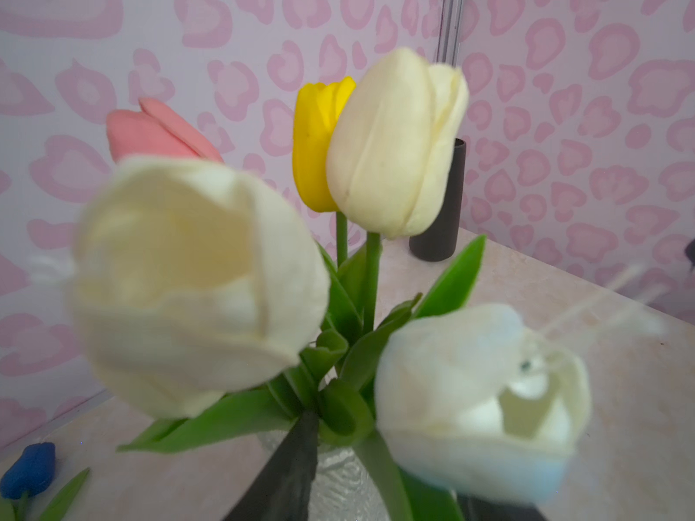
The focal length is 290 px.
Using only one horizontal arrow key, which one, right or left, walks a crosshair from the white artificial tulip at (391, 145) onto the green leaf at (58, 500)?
left
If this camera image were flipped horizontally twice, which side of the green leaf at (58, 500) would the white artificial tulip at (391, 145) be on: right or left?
right
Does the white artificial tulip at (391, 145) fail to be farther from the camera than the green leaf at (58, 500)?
yes
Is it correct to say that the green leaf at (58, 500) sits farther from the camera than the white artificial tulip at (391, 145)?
yes
